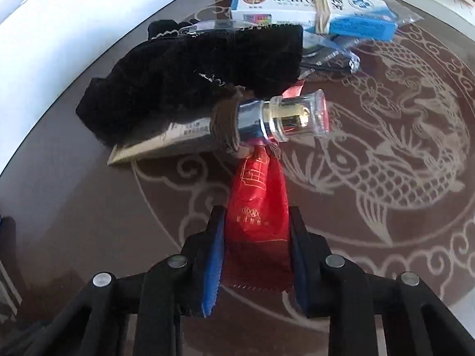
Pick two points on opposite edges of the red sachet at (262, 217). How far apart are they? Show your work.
Physical span ≈ 2.7 cm
Edge pixels: (225, 216), (288, 219)
Span in pixels = √((288 - 225)² + (219 - 216)²) = 63 px
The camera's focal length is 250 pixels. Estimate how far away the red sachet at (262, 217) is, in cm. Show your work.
Depth = focal length × physical span / span in pixels = 250 × 2.7 / 63 = 10.7 cm
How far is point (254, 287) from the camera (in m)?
0.10
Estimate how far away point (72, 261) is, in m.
0.12
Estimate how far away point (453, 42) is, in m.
0.22
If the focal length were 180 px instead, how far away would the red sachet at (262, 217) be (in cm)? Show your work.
Depth = focal length × physical span / span in pixels = 180 × 2.7 / 63 = 7.7 cm
